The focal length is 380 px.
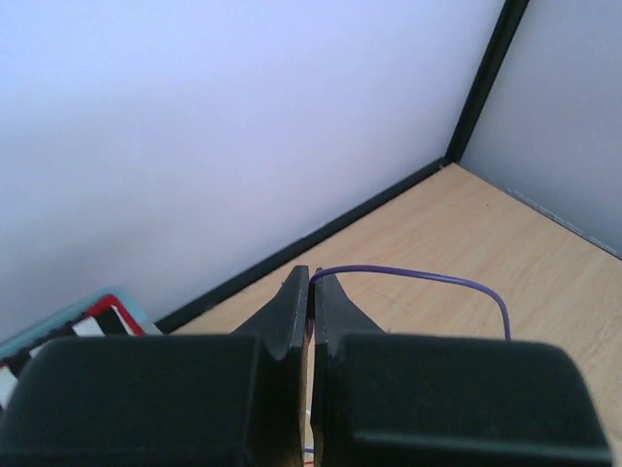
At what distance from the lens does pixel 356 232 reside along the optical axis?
62.6 cm

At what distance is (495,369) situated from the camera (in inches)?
1.28

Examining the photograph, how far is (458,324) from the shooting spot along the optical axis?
20.46 inches

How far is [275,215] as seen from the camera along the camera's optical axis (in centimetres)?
55.2

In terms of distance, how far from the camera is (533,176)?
75.6 centimetres

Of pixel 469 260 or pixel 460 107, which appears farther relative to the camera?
pixel 460 107

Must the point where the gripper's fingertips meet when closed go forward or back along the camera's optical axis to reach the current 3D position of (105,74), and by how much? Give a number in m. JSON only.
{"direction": "forward", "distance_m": 0.139}

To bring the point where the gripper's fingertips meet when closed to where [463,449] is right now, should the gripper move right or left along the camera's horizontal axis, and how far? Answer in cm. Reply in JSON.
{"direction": "right", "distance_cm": 1.8}

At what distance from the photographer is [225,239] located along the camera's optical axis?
20.02 inches

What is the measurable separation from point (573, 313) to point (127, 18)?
642 millimetres

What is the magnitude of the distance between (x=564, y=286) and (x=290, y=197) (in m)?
0.44

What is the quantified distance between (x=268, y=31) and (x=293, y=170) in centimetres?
19.0

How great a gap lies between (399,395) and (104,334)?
16.55 inches

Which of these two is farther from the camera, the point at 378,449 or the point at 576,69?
the point at 576,69

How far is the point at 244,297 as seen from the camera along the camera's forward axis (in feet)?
1.71

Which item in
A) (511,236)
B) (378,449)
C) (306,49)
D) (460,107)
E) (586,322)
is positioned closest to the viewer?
(378,449)

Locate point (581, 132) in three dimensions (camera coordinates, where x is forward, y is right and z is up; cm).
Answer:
(66.3, 47.7, 18.0)

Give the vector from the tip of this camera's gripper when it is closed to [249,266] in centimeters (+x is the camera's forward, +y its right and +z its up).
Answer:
(43.3, -8.7, -2.9)

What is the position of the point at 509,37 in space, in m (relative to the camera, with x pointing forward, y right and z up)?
(0.671, 0.354, 0.351)

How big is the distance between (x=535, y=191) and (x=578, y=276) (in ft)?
0.76

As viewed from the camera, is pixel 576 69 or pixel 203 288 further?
pixel 576 69

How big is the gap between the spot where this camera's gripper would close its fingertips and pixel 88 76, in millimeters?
247

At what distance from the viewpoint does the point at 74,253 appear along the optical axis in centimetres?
36.3

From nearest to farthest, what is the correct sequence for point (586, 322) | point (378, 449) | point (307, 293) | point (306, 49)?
1. point (378, 449)
2. point (307, 293)
3. point (306, 49)
4. point (586, 322)

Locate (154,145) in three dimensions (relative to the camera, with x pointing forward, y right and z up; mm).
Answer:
(354, -146, 83)

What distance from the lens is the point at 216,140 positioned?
15.71 inches

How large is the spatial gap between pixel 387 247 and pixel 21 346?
0.48m
